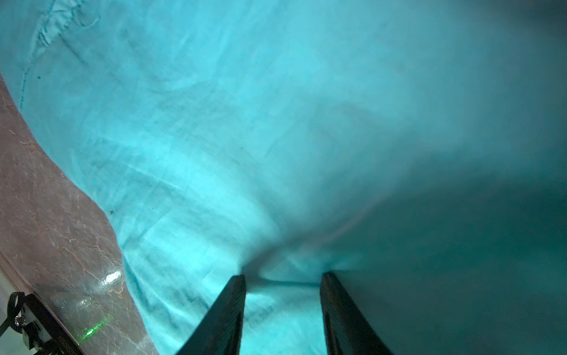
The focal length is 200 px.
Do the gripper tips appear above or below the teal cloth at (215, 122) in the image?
The gripper tips appear below the teal cloth at (215, 122) in the image.
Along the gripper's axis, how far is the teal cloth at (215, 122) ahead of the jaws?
3.2 cm or so.
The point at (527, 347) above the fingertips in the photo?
No.
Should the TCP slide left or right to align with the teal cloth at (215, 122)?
Confirmed: left.
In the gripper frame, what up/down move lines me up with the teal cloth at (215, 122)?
You'd move 6.7 cm up.
